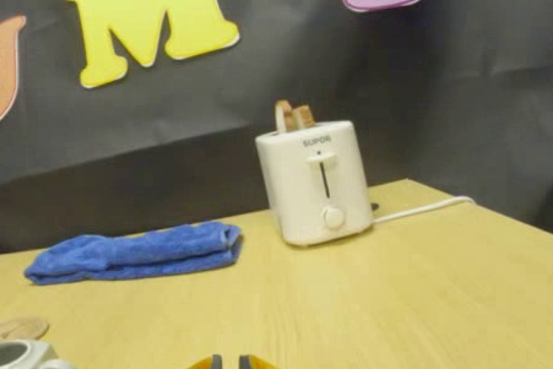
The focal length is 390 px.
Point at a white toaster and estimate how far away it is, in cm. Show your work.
Position in the image: (313, 184)
Edge pixels: (268, 193), (363, 171)
Span in pixels = sqrt((363 - 268)^2 + (193 - 171)^2) = 98 px
True span: about 12.8 cm
Distance from the camera = focal length * true span / span in pixels = 390 * 12.8 / 98 = 50.9 cm
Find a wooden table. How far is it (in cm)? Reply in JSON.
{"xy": [428, 311], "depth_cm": 26.2}
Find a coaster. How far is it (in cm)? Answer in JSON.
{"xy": [15, 330], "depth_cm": 37.0}
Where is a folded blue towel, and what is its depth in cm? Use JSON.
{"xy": [134, 251], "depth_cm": 52.3}
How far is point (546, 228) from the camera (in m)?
0.570
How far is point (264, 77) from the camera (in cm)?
70.7
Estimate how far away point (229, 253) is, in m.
0.502
